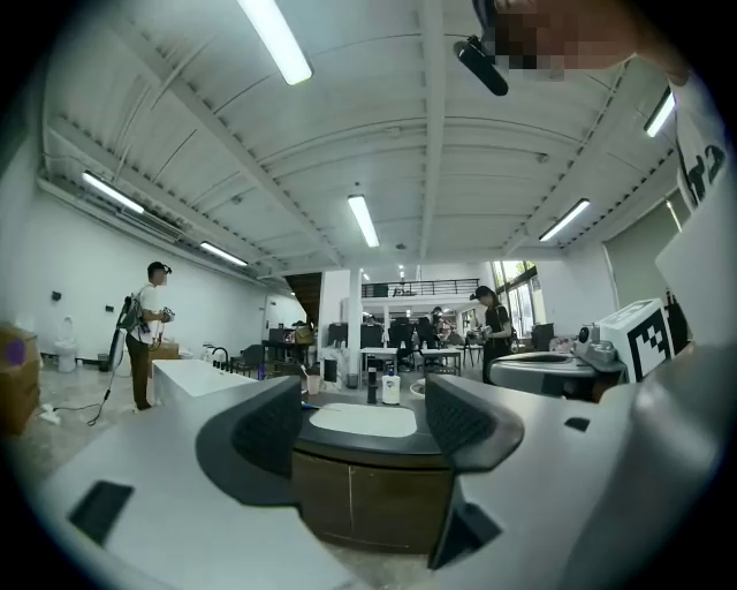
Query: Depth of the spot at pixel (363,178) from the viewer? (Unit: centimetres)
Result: roughly 203.0 centimetres
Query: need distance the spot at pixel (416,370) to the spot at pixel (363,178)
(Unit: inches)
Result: roughly 163.2 inches
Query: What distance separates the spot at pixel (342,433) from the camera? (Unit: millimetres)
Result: roughly 564 millimetres
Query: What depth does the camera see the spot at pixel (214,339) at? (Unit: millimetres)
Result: roughly 3903 millimetres
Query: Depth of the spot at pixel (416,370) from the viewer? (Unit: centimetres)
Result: roughly 399.2 centimetres
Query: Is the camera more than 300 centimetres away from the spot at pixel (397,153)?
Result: no
